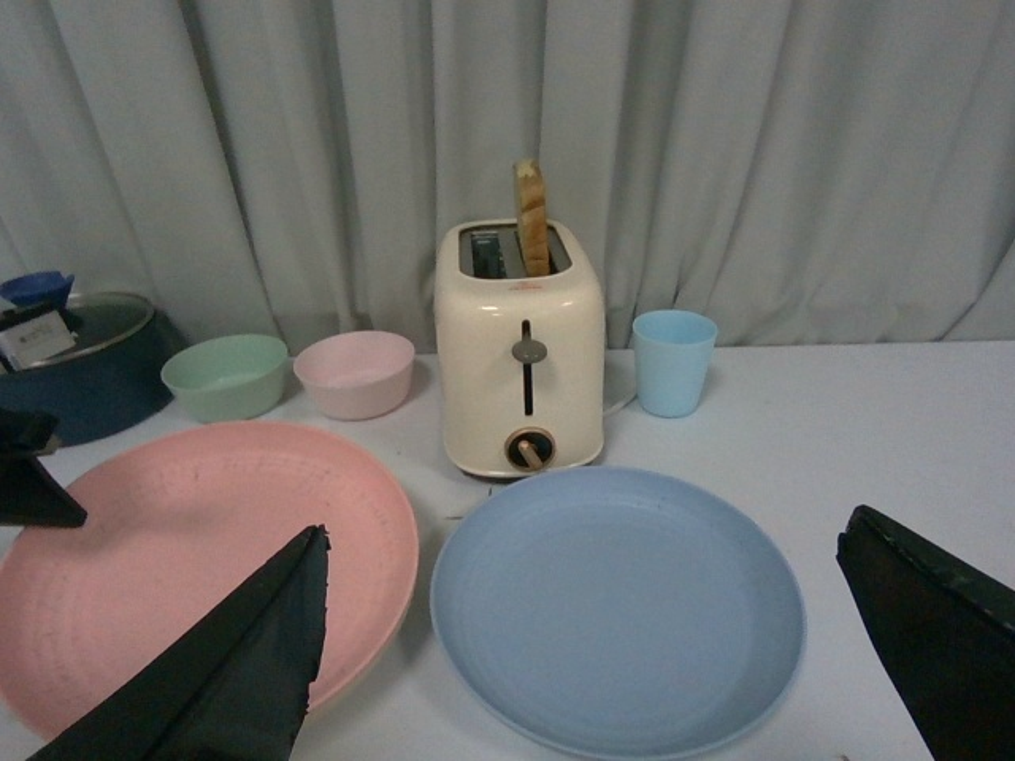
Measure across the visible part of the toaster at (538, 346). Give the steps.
Real span ≈ 12.6 cm
Endpoints: (439, 353), (605, 342)
Apparent span = √((605 − 439)² + (353 − 342)²) = 166 px
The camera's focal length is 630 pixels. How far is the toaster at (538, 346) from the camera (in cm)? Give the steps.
Depth = focal length × real span ÷ apparent span = 630 × 12.6 ÷ 166 = 47.8 cm
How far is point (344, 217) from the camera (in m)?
0.616
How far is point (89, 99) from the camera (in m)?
0.543
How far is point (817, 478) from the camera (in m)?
0.521
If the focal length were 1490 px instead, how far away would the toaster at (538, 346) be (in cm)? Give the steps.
Depth = focal length × real span ÷ apparent span = 1490 × 12.6 ÷ 166 = 113.1 cm
